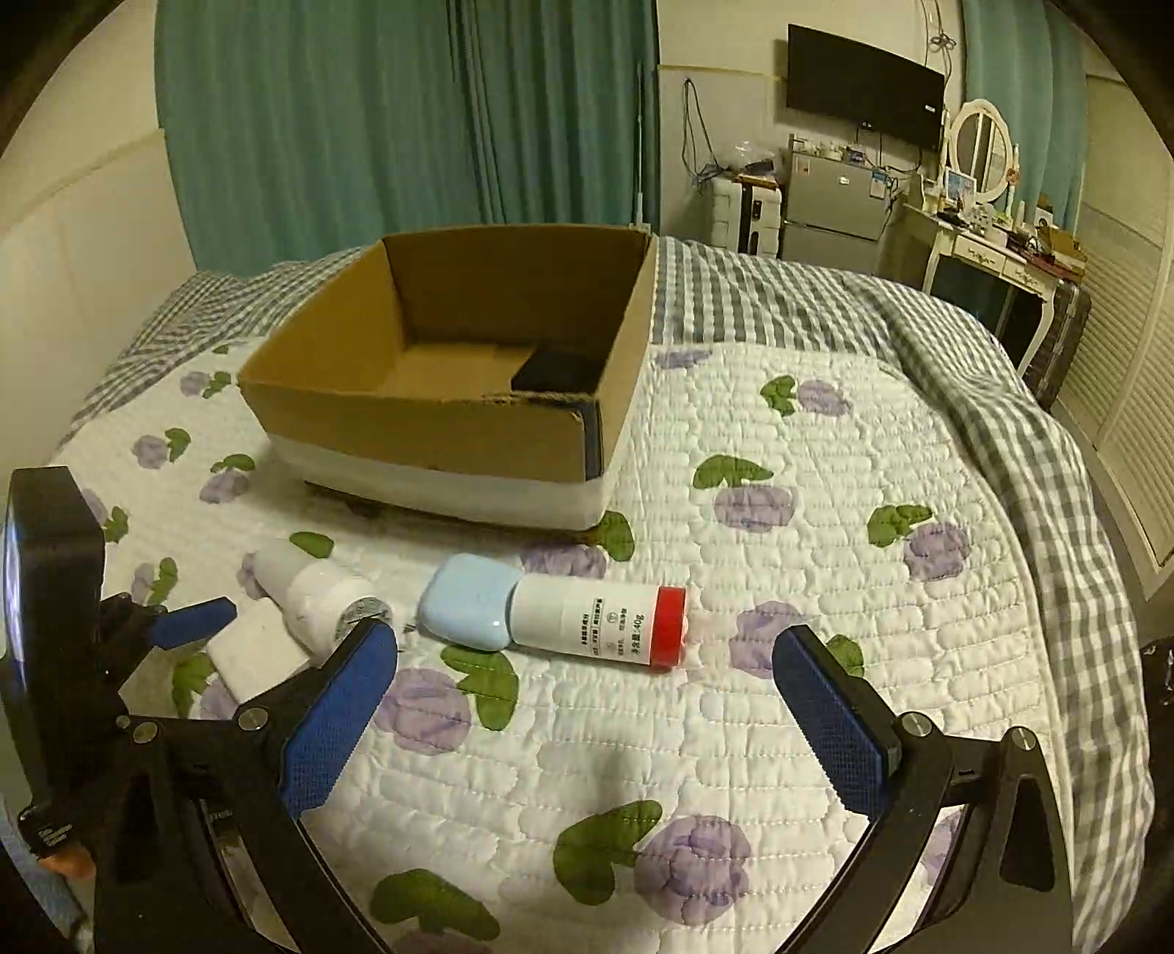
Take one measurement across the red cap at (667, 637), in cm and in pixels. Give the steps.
Physical size: about 3.5 cm
Edge pixels: (665, 668), (673, 587)
Size in the image = sqrt((673 - 665)^2 + (668 - 587)^2) = 81 px
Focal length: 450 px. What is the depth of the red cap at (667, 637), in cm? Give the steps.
Depth = focal length * physical size / size in the image = 450 * 3.5 / 81 = 19.4 cm
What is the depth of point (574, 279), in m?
0.312
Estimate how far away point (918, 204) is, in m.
1.226
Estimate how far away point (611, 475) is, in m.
0.234
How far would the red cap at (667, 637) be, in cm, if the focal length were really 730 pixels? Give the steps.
Depth = focal length * physical size / size in the image = 730 * 3.5 / 81 = 31.5 cm
